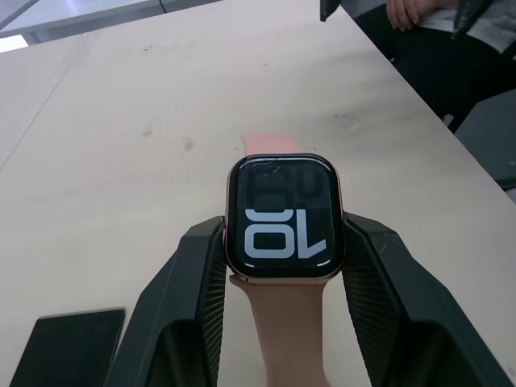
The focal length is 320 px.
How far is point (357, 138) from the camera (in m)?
0.276
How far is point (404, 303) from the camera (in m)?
0.059
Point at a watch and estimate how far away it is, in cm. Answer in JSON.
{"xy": [284, 234], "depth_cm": 8.9}
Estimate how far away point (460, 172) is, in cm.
23.0
